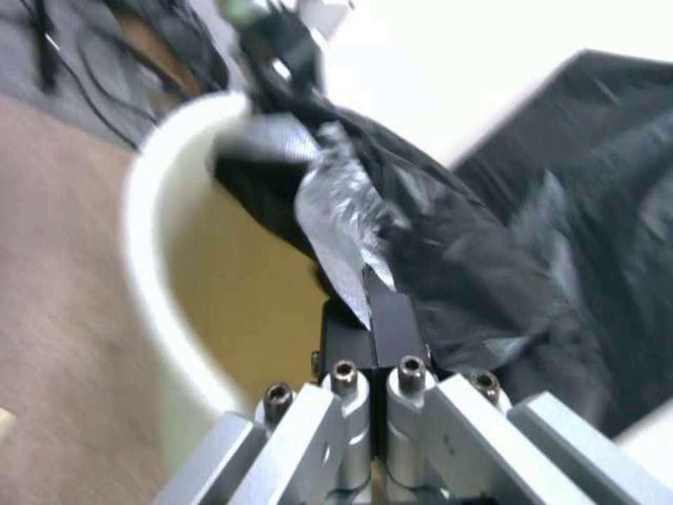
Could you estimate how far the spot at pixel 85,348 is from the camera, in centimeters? The range from the camera to the spot at pixel 85,348 is 49.5 cm.
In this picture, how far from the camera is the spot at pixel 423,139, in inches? The z-distance from the camera to the spot at pixel 423,139 is 24.9 in.
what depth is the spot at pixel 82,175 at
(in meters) Along the camera's viewing axis, the spot at pixel 82,175 is 0.620 m out.
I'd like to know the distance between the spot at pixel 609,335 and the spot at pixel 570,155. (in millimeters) A string stretched from the spot at pixel 609,335 to the spot at pixel 570,155 would measure 177 mm.
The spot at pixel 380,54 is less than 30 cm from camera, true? no
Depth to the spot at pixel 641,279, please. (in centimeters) From the lens, the spot at pixel 641,279 is about 39.3 cm away.
